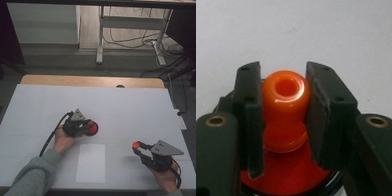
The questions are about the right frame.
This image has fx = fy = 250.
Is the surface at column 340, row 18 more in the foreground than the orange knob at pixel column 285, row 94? No
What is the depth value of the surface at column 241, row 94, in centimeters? 8.0 cm
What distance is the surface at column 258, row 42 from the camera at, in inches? 6.5 in
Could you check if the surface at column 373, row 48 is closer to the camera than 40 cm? Yes
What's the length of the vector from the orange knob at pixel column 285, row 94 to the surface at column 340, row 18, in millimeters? 114 mm
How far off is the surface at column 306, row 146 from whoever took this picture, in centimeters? 10.7 cm
